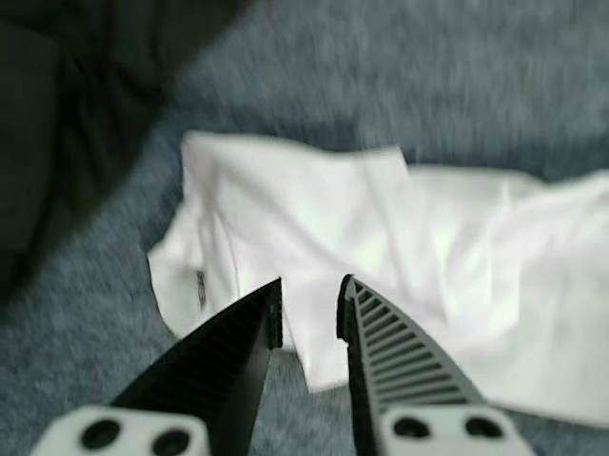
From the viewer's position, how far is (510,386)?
8.57 inches

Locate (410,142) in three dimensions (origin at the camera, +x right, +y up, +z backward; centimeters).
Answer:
(5.5, 3.9, -20.8)

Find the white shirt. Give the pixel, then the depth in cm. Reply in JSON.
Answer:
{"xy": [382, 228], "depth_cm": 20.8}

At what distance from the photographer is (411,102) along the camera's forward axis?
0.206 m

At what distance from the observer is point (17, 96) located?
19.8 centimetres

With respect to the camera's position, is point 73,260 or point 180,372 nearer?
point 180,372

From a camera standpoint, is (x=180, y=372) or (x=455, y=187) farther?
(x=455, y=187)

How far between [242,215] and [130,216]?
55mm

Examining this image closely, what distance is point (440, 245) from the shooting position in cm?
20.8

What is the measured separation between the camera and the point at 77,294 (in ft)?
0.704

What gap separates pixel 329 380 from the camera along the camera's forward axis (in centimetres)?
21.8

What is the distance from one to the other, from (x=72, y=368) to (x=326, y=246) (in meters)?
0.142

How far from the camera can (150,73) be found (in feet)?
0.668

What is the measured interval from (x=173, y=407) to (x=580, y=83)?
22.3 centimetres

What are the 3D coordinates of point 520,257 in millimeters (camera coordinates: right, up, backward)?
(108, -16, -211)

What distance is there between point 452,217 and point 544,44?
3.56 inches

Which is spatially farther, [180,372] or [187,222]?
[187,222]

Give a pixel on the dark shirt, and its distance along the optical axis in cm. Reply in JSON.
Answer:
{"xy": [56, 115], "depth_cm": 20.1}

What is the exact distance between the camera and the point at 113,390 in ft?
0.721
